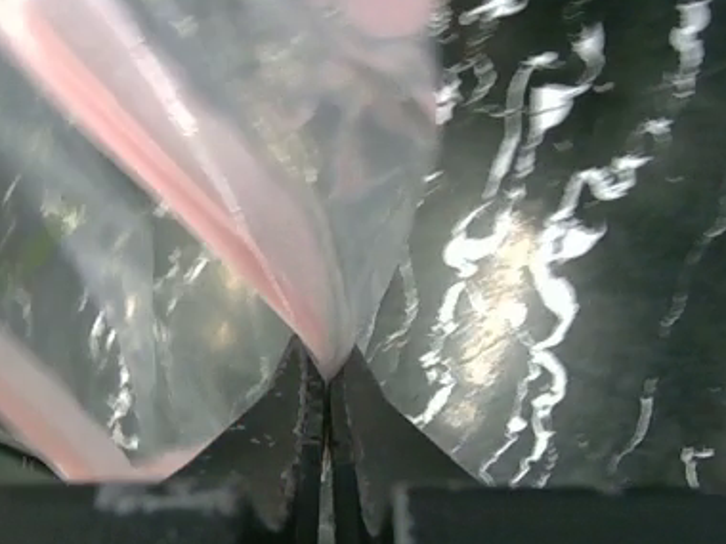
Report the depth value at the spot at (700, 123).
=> 31.7 centimeters
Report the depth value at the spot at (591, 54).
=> 31.9 centimeters
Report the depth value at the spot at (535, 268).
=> 35.2 centimeters
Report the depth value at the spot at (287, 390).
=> 11.4 centimeters
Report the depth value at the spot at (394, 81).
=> 33.8 centimeters
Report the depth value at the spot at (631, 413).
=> 36.1 centimeters
